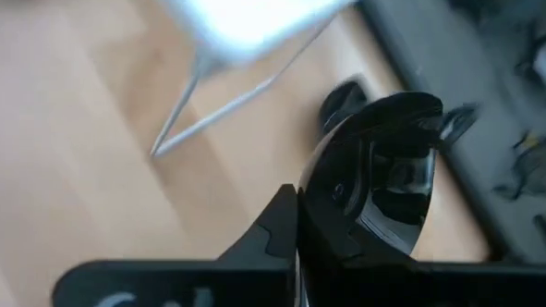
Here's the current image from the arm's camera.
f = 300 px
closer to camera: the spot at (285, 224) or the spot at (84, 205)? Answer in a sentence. The nearer one is the spot at (285, 224).
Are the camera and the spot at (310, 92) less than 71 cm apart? yes
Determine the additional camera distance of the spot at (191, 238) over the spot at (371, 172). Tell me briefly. 8.8 cm more distance.
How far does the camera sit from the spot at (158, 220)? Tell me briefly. Close to 20.2 cm.
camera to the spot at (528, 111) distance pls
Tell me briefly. 227.6 cm.
